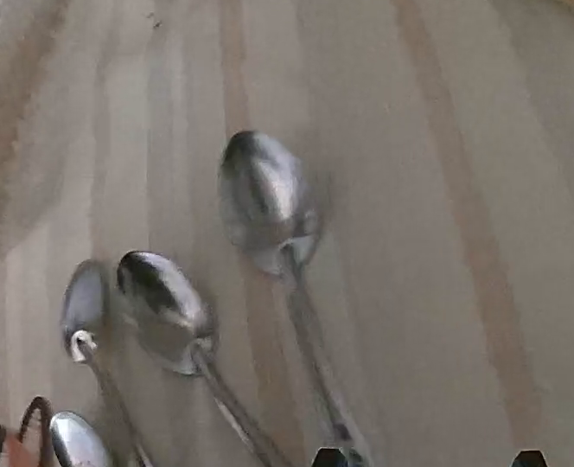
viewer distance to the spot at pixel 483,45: 7.9 inches
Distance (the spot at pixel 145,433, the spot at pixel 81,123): 7.9 inches
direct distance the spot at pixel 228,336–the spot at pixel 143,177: 4.2 inches
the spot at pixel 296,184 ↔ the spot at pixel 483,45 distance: 3.8 inches
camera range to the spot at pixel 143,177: 11.0 inches
